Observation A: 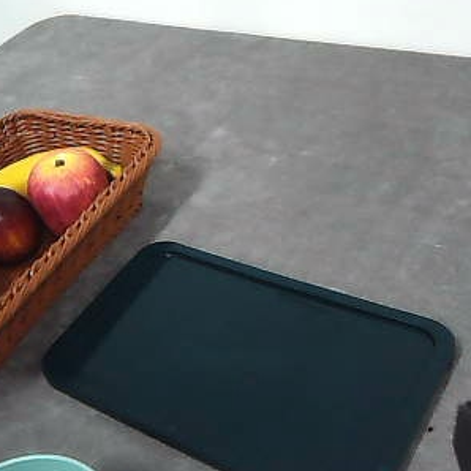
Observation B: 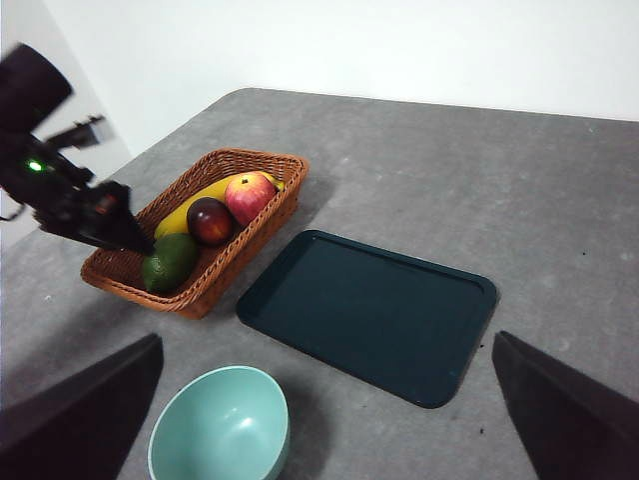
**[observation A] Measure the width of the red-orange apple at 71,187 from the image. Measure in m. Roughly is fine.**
0.07

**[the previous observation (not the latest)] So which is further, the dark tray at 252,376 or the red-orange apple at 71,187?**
red-orange apple

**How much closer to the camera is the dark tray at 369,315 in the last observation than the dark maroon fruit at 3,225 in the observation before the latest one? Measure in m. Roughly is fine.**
0.09

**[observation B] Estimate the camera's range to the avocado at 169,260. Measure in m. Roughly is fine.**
0.56

